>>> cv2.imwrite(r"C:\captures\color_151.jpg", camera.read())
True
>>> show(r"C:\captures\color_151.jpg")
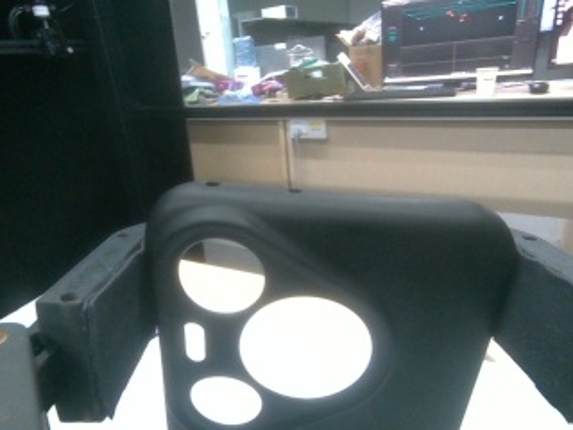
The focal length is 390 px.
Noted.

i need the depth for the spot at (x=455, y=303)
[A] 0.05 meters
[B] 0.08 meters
[B]
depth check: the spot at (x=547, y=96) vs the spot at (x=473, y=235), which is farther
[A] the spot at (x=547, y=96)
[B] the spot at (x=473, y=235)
[A]
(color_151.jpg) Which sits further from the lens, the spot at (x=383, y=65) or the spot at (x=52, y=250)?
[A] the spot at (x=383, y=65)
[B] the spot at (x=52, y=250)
[A]
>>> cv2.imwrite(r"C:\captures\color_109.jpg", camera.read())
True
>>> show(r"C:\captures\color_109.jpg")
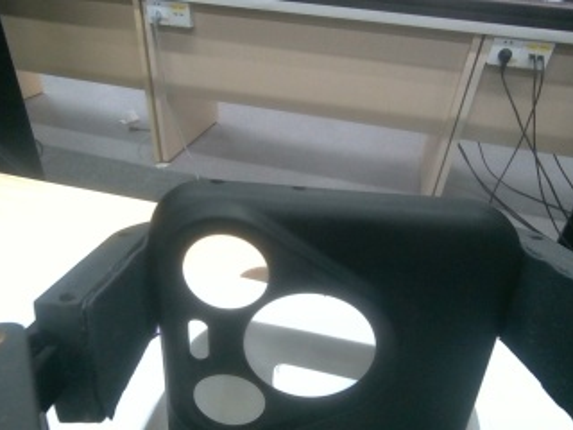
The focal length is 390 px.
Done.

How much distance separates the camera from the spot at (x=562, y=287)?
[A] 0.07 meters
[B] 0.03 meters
[A]
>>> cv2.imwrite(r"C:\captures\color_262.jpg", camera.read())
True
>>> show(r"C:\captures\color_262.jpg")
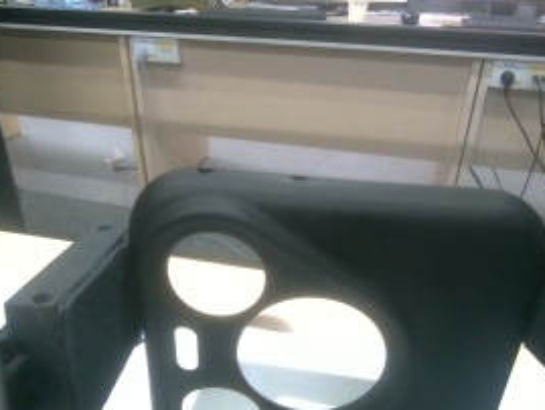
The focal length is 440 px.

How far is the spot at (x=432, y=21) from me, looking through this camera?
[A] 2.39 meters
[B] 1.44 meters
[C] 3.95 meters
[B]
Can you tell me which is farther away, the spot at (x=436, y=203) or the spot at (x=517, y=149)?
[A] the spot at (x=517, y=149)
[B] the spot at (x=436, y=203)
[A]
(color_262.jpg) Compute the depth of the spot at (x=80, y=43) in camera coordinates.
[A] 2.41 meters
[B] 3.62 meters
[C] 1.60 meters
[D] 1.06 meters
[C]
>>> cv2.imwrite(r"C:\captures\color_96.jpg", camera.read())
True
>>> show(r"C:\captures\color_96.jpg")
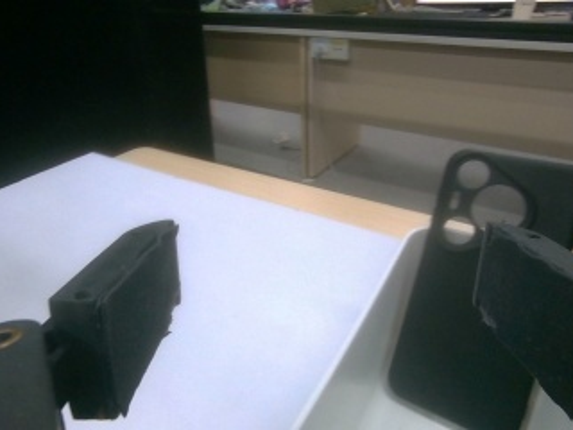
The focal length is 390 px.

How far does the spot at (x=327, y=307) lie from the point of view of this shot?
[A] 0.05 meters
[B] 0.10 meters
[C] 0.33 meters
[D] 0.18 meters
[C]
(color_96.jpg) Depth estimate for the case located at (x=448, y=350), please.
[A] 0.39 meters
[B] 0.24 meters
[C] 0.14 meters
[B]
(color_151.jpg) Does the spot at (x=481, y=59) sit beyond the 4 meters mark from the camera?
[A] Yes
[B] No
[B]
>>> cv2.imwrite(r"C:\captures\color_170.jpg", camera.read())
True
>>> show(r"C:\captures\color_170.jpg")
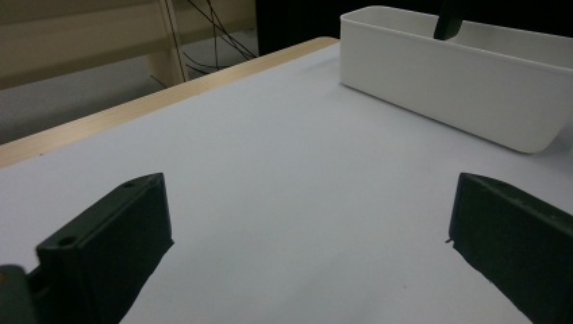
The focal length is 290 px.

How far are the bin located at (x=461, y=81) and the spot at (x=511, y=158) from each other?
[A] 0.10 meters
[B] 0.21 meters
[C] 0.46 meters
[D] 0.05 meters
[A]
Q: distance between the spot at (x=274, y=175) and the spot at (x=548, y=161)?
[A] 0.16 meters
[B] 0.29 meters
[B]
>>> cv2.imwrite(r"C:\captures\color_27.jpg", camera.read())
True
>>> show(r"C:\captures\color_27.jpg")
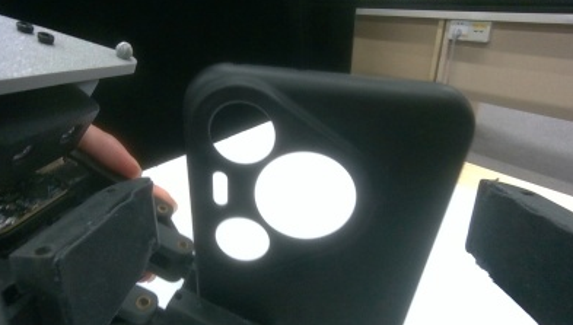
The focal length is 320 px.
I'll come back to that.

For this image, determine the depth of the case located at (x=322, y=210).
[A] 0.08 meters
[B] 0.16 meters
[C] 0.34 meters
[A]
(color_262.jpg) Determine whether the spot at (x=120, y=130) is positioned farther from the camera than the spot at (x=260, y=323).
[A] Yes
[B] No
[A]
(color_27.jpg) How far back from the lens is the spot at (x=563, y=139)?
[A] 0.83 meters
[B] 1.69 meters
[B]
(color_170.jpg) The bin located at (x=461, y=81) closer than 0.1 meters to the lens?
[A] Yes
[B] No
[B]
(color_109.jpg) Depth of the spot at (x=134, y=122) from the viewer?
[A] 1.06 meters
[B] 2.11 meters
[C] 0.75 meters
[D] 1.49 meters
[B]
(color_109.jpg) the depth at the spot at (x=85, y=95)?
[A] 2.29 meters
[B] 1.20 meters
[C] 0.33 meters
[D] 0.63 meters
[A]
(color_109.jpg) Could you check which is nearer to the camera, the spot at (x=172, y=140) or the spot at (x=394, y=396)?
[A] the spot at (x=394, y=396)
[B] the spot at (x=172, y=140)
[A]
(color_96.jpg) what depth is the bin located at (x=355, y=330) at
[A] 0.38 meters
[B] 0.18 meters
[B]
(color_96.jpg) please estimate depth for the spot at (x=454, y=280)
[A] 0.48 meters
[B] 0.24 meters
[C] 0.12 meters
[B]
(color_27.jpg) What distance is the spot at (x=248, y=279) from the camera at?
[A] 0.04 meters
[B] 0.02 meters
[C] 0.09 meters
[C]
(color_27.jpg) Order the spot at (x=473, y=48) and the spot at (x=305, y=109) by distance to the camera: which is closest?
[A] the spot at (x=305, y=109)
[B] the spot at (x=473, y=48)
[A]
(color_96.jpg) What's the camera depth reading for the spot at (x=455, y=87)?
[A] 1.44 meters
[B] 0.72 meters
[A]
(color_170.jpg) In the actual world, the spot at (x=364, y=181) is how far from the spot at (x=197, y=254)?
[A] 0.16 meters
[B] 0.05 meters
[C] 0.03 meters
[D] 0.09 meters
[A]
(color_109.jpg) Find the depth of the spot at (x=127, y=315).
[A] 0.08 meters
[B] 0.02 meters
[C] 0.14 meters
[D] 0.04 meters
[A]
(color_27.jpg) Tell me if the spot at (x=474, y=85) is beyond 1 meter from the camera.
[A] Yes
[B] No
[A]
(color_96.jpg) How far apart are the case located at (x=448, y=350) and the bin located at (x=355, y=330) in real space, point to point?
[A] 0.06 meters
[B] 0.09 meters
[B]
